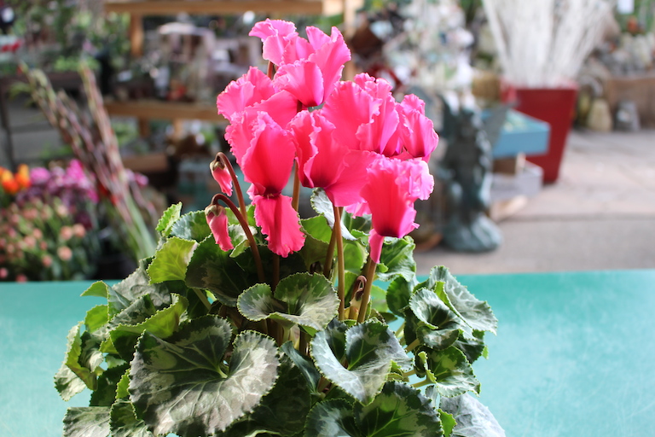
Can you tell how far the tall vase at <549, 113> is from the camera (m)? 4.96
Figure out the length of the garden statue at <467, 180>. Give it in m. 0.59
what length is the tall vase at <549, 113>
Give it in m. 0.47
